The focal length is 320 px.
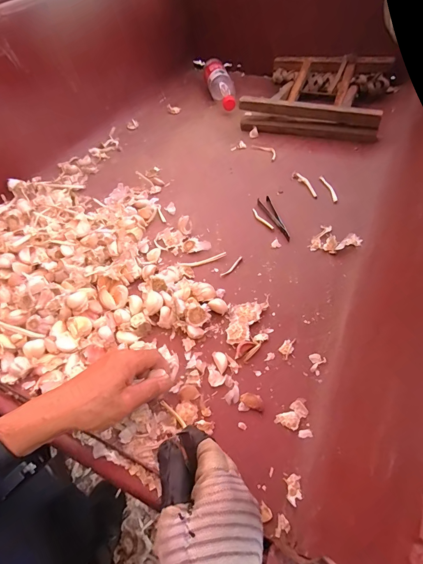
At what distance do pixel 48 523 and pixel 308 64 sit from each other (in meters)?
1.113

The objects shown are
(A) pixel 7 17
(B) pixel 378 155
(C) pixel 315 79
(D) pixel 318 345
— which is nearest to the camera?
(D) pixel 318 345

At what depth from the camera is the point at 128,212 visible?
1.843 feet

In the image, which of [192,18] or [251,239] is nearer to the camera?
[251,239]

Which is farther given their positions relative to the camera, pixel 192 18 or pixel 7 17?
pixel 192 18

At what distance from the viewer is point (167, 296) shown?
0.445 m

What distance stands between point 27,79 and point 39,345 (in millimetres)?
494

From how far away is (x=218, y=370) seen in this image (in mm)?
389

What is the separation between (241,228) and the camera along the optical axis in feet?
1.784

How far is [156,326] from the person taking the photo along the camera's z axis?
1.417 ft

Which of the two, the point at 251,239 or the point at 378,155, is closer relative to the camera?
the point at 251,239

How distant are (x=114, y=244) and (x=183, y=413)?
11.27 inches

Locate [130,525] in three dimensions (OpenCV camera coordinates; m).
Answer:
(-0.155, 0.471, 0.615)

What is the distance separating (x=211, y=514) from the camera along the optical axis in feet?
0.733

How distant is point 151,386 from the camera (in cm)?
32.9

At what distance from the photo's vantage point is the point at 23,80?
0.576m

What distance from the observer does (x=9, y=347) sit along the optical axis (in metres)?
0.420

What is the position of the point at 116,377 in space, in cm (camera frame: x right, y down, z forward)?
(-9.0, 9.0, 30.2)

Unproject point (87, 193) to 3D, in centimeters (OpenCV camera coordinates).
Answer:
(-25.1, -18.0, 64.9)

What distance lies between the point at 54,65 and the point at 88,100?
0.314 feet

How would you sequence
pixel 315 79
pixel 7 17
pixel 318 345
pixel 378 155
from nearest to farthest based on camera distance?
pixel 318 345
pixel 7 17
pixel 378 155
pixel 315 79

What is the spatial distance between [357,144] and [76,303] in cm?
64.1

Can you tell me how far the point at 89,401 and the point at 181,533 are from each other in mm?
126
